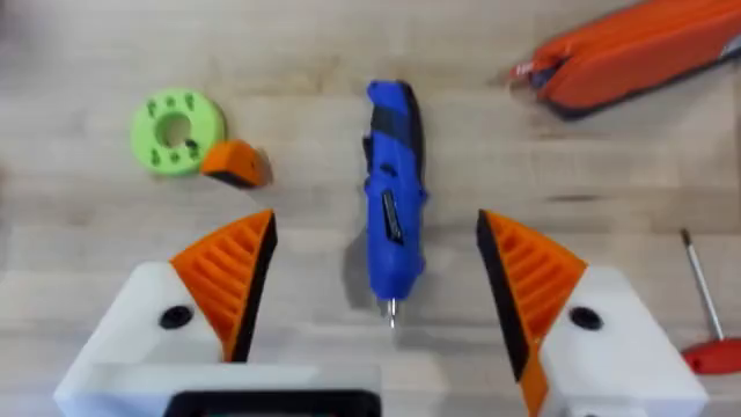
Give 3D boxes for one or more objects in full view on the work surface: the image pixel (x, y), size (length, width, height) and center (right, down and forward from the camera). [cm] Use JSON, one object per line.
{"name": "orange plastic block", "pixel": [235, 163], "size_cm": [3.6, 2.7, 8.7], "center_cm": [-11.8, -3.9, 37.7]}

